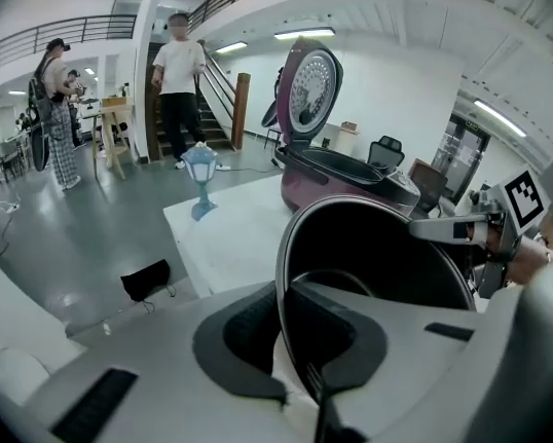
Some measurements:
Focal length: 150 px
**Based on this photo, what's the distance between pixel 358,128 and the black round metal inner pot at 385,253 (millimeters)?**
2855 millimeters

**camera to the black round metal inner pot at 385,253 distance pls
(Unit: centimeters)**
17.4 centimeters

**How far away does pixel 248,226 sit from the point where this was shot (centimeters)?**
39.2 centimeters

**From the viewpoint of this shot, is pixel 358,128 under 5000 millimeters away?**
Yes

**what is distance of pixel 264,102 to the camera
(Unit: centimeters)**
305.8 centimeters

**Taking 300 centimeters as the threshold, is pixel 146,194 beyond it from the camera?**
No

